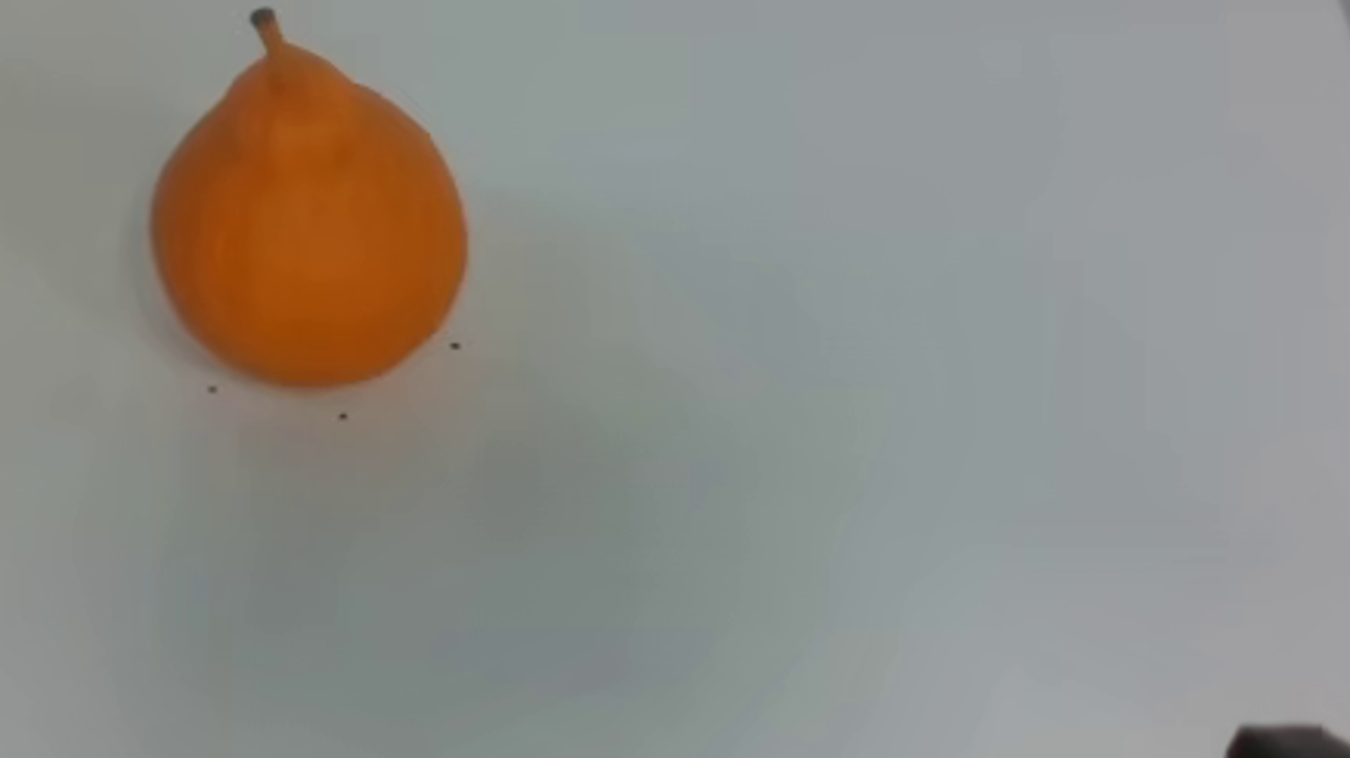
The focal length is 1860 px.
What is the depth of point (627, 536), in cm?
45.6
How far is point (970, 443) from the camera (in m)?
0.47
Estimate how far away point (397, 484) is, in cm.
47.0
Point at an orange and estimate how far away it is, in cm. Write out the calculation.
Position in the image: (311, 230)
Edges: (183, 138), (437, 330)
Span in pixels = sqrt((437 - 183)**2 + (330 - 138)**2) = 318 px
Physical span ~ 8.1 cm
Distance = focal length * physical span / span in pixels = 1860 * 8.1 / 318 = 47.4 cm
